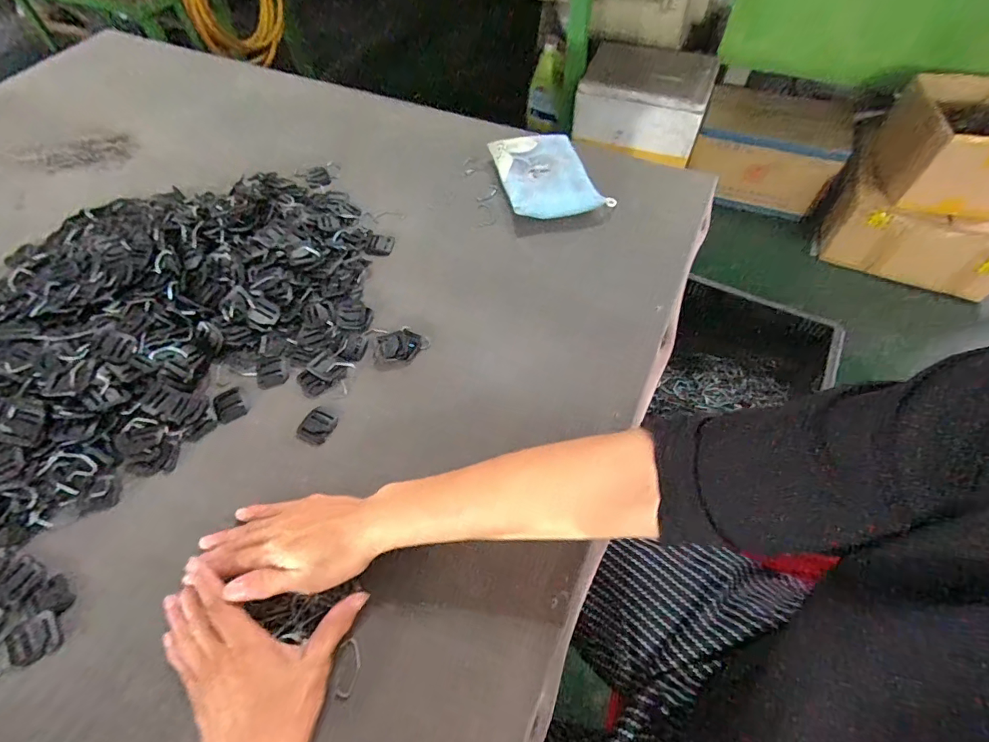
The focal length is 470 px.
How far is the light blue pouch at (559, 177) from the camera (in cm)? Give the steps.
Endpoints: (487, 145), (616, 204)
Physical size ≈ 19.0 cm
Apparent size = √((616 - 487)² + (204 - 145)²) = 142 px
Distance from the camera = focal length · physical size / apparent size = 470 · 19.0 / 142 = 62.9 cm
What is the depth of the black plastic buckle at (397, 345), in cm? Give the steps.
Endpoints: (375, 343), (425, 343)
Physical size ≈ 5.3 cm
Apparent size = 425 - 375 = 50 px
Distance from the camera = focal length · physical size / apparent size = 470 · 5.3 / 50 = 49.8 cm
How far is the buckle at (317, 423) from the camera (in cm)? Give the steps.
Endpoints: (330, 409), (305, 442)
Physical size ≈ 4.0 cm
Apparent size = √((330 - 305)² + (442 - 409)²) = 41 px
Distance from the camera = focal length · physical size / apparent size = 470 · 4.0 / 41 = 45.9 cm
